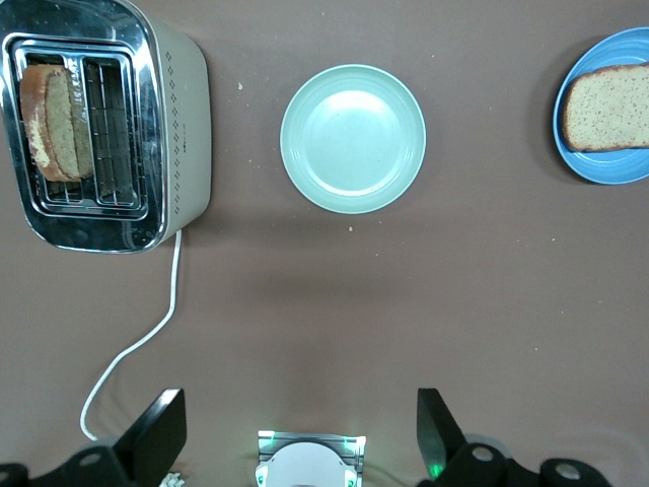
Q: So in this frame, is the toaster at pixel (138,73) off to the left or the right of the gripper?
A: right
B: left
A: B
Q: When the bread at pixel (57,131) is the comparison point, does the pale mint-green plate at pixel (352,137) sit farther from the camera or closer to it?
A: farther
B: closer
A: A
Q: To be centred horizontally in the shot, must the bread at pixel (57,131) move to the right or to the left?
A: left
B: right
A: B
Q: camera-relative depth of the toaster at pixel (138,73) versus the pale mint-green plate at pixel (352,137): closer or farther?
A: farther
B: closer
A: B
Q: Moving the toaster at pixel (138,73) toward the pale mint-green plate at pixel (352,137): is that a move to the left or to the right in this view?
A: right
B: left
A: A
